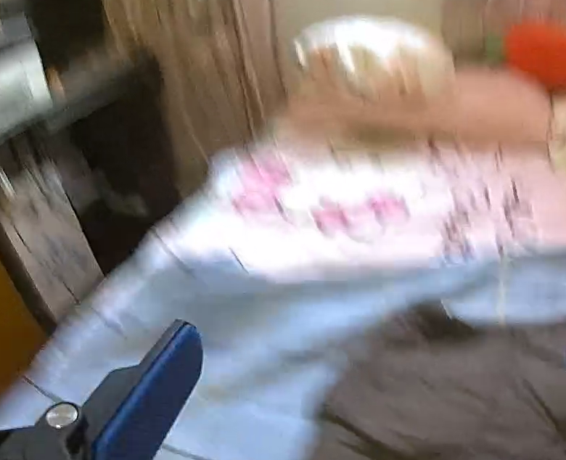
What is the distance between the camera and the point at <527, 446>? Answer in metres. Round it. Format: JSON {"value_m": 0.26}
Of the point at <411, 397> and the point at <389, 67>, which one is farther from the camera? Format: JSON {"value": "point at <389, 67>"}
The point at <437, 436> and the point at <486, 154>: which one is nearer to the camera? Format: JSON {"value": "point at <437, 436>"}
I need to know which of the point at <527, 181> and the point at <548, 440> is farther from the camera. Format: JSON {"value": "point at <527, 181>"}
